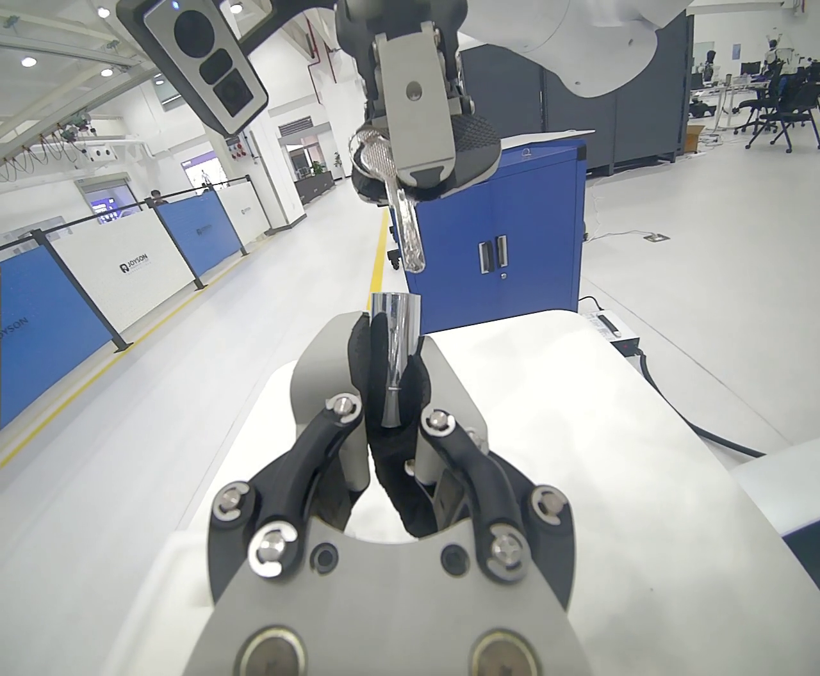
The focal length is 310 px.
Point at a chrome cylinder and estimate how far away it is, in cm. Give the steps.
Position in the image: (395, 338)
Edges: (395, 292), (395, 424)
Size in the image = 424 - 292 = 132 px
Physical size ≈ 4.6 cm
Depth = focal length · physical size / size in the image = 310 · 4.6 / 132 = 10.8 cm
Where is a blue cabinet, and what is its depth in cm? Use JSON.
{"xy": [512, 257], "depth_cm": 105.7}
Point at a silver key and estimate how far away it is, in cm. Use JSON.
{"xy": [400, 205], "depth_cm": 11.1}
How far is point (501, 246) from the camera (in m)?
1.040
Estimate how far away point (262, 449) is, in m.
0.452
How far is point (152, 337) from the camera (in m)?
2.920
